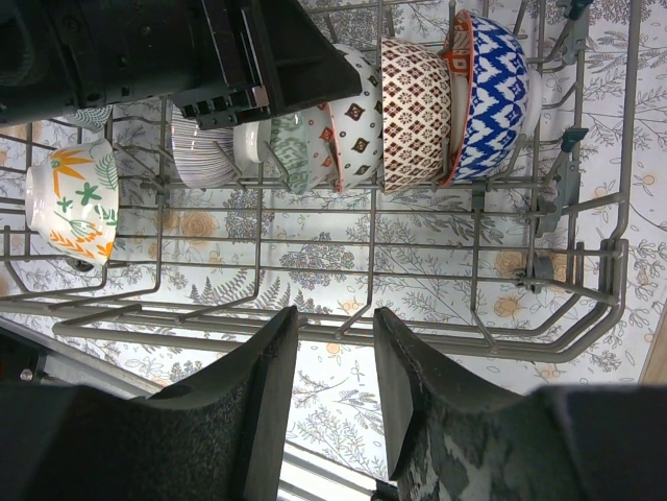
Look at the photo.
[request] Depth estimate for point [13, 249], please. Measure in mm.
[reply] approximately 500 mm
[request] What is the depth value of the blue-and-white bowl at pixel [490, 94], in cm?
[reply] approximately 23.8 cm
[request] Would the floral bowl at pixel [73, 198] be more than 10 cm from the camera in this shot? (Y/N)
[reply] Y
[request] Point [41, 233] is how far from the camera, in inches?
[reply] approximately 13.8 in
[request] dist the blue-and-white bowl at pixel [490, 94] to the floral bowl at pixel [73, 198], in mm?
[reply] approximately 326 mm
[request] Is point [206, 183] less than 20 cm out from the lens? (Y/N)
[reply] N
